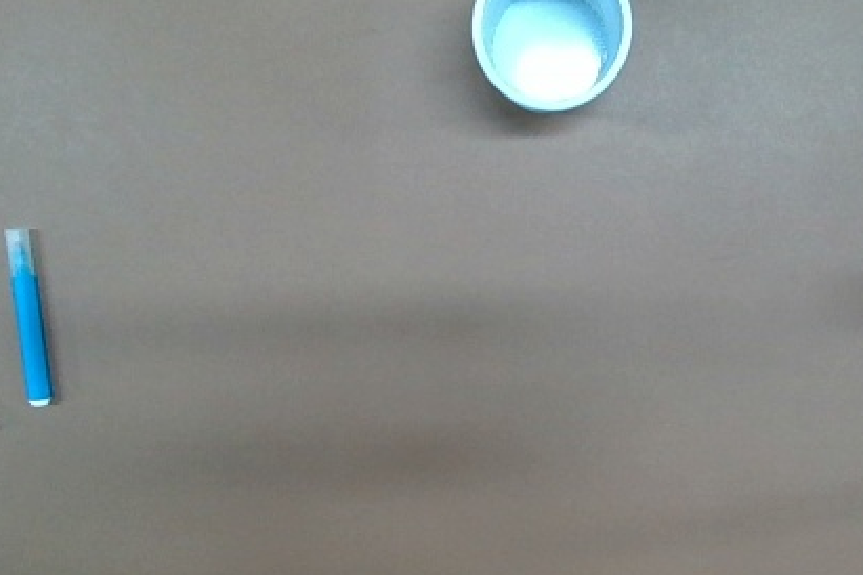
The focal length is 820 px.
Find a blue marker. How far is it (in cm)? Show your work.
Position in the image: (17, 236)
Opposite edges: (17, 230), (40, 405)
Span in the image = √((40 − 17)² + (405 − 230)²) = 177 px
Physical span ≈ 12.9 cm
Depth = focal length × physical span ÷ span in the image = 820 × 12.9 ÷ 177 = 59.8 cm
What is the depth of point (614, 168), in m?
0.57
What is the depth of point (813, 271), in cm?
57.9
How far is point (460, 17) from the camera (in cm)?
54.5
